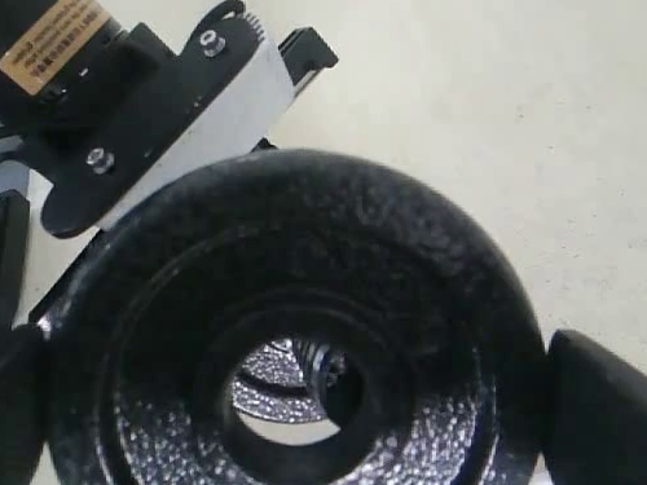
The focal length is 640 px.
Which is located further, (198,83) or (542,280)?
(542,280)

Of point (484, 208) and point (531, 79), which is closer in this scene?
point (484, 208)

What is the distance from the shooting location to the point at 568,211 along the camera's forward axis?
445mm

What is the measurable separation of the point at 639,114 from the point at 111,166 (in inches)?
17.46

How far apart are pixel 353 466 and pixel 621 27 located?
0.560 metres

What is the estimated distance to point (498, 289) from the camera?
0.098 meters

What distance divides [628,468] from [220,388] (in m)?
0.055

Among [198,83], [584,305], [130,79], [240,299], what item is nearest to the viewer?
[240,299]

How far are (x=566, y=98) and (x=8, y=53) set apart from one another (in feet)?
1.428

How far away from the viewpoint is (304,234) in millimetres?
94

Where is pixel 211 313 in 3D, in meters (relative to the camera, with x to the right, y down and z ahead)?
(-0.016, 0.010, 0.094)

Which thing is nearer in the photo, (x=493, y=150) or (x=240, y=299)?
(x=240, y=299)

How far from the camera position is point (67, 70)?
18.0cm

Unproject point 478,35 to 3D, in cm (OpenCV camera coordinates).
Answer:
(13.9, -18.6, 56.9)

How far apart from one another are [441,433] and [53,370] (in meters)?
0.058

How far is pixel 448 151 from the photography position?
0.499 metres

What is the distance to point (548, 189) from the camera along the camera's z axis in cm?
45.9

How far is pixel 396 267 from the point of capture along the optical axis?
0.095 metres

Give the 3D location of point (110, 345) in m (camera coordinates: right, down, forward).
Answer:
(-0.031, 0.015, 0.093)

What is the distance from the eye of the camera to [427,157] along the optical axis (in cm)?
50.0

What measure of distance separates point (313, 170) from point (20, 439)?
0.056 m

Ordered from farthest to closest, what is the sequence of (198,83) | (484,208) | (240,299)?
(484,208)
(198,83)
(240,299)

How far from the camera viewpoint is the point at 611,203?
1.447 feet
